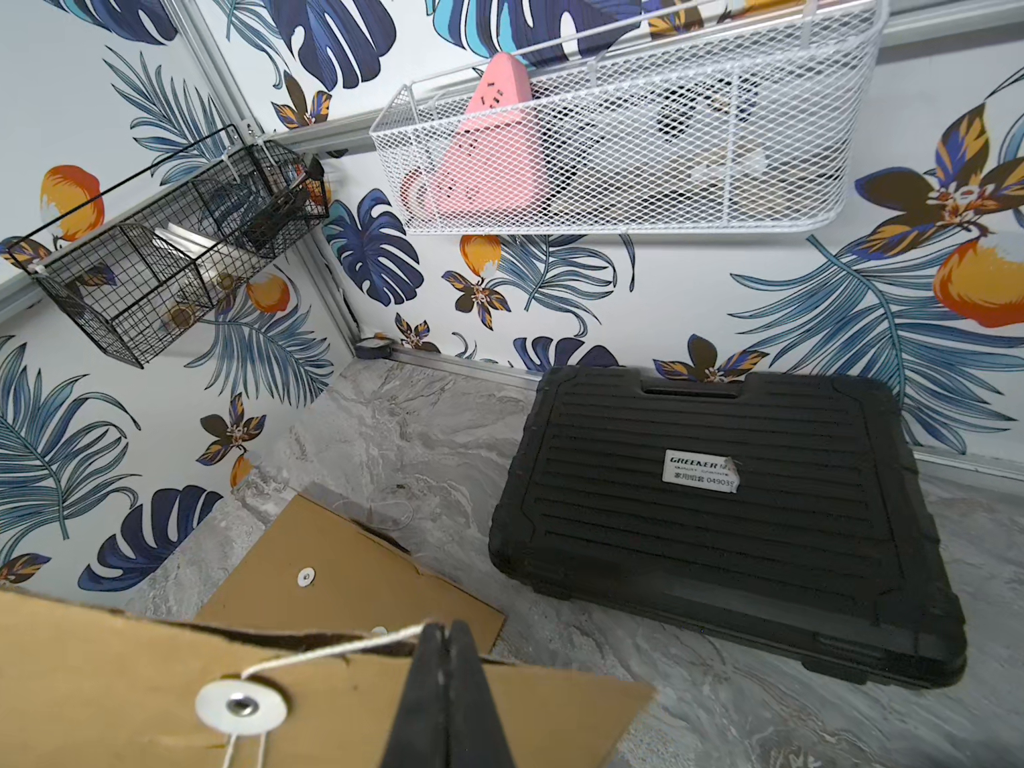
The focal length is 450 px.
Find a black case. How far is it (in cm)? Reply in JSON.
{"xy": [797, 565], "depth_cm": 37.8}
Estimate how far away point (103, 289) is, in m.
0.604
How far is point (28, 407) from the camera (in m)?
0.589
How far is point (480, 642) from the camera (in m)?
0.481
